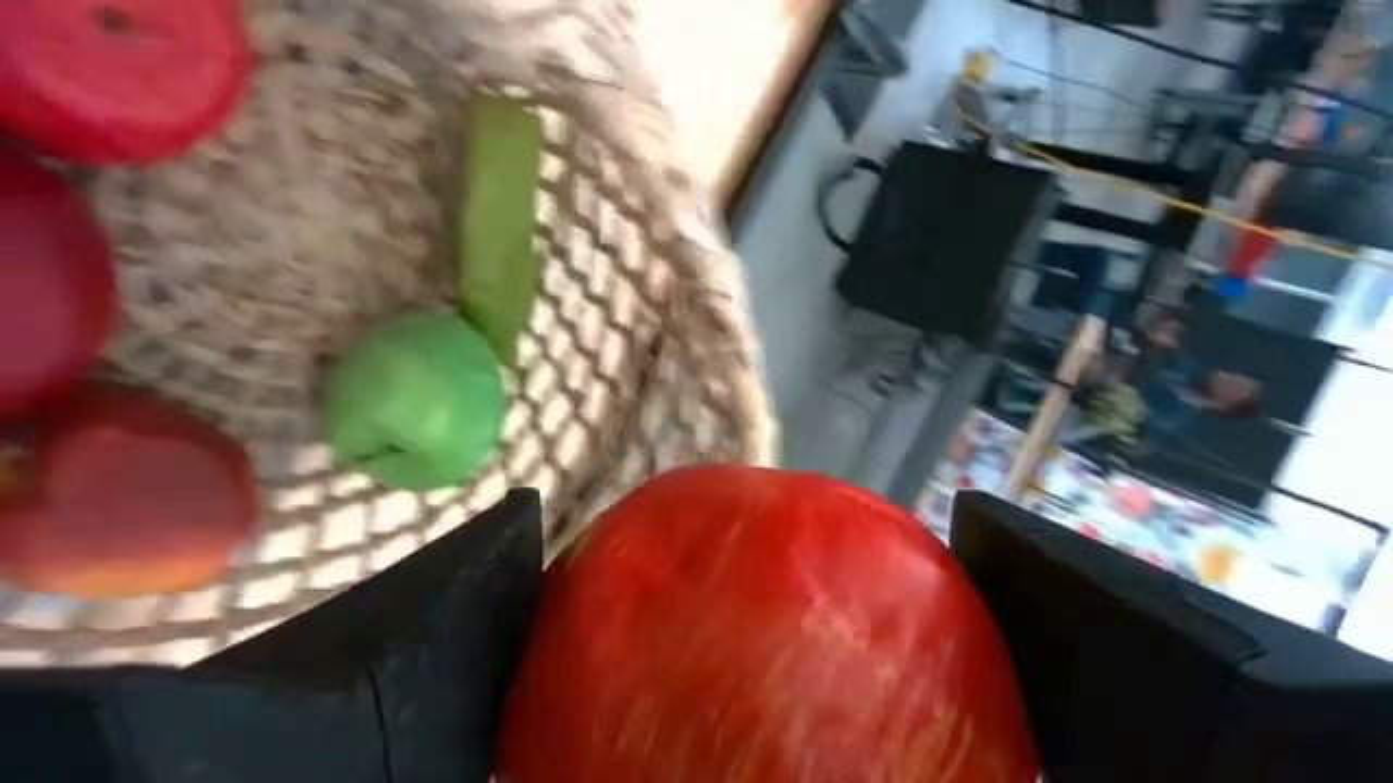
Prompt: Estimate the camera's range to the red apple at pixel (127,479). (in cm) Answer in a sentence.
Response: The range from the camera to the red apple at pixel (127,479) is 22.9cm.

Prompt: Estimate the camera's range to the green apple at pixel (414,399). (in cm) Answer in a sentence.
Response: The range from the camera to the green apple at pixel (414,399) is 30.4cm.

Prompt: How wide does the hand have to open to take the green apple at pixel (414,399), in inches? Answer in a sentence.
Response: The true width of the green apple at pixel (414,399) is 2.9in.

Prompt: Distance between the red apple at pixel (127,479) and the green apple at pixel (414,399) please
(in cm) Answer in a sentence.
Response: The red apple at pixel (127,479) and the green apple at pixel (414,399) are 10.2cm apart.

